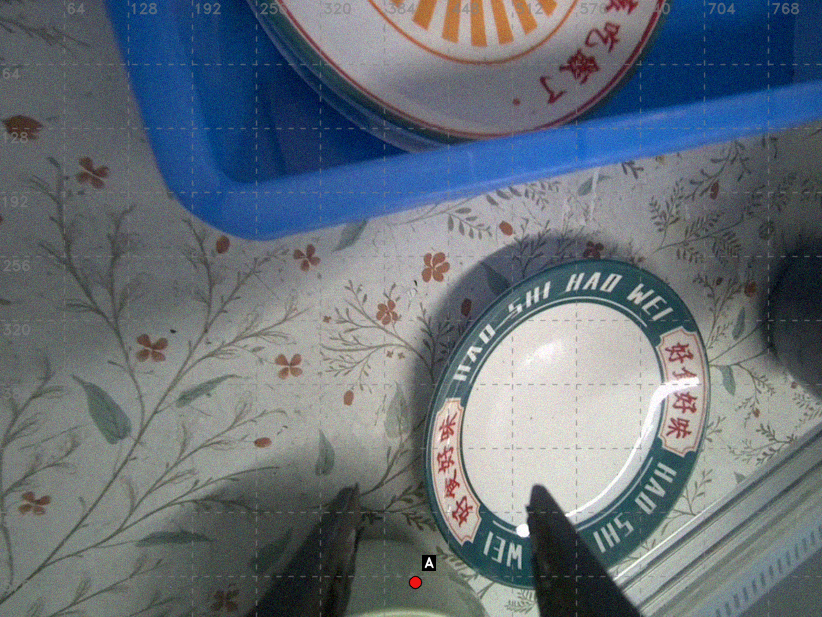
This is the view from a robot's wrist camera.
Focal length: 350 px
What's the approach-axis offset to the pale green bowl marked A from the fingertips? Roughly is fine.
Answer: 3 cm
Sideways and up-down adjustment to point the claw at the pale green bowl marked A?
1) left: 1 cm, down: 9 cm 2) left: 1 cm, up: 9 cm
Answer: 1) left: 1 cm, down: 9 cm
